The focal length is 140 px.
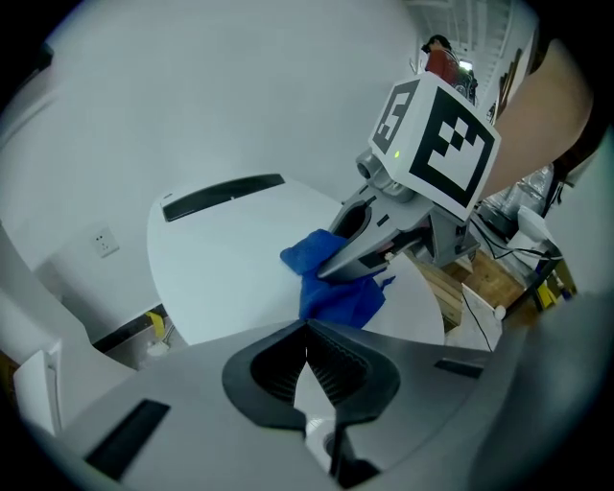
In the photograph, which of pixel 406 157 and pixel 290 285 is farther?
pixel 290 285

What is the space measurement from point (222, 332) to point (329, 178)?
92.5 cm

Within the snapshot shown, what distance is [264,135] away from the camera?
0.466m

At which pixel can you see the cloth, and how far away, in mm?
(331,283), 148 mm

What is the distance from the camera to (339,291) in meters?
0.140

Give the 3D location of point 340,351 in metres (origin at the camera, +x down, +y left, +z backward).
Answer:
(0.055, -0.018, -0.066)

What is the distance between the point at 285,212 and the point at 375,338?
0.864ft

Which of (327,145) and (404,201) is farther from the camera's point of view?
(327,145)

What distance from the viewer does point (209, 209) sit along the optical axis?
9.90 inches

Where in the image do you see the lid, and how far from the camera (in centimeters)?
(231, 269), 17.7 centimeters

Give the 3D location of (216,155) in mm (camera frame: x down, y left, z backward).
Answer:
(-305, 301, -396)

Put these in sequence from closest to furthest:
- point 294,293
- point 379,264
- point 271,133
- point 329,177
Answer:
point 379,264 → point 294,293 → point 271,133 → point 329,177

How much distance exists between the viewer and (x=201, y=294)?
0.144 meters

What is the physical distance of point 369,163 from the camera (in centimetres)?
10.8

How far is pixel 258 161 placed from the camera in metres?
0.510

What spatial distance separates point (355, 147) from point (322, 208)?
0.849m

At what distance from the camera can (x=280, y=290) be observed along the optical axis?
0.565 feet

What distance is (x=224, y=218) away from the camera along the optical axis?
0.797ft

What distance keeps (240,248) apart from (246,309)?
0.092 metres
